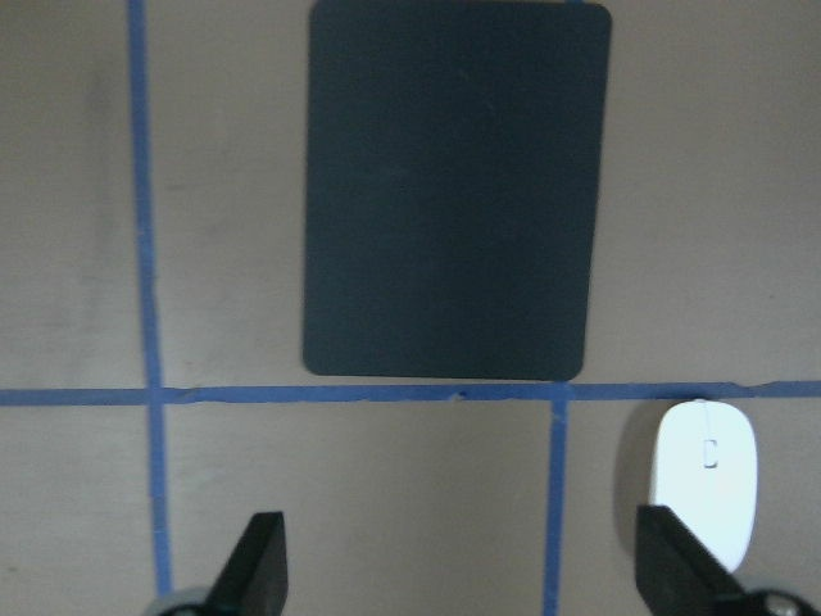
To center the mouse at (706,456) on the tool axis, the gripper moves 0.15 m right and 0.04 m down.
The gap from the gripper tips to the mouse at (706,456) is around 0.24 m.
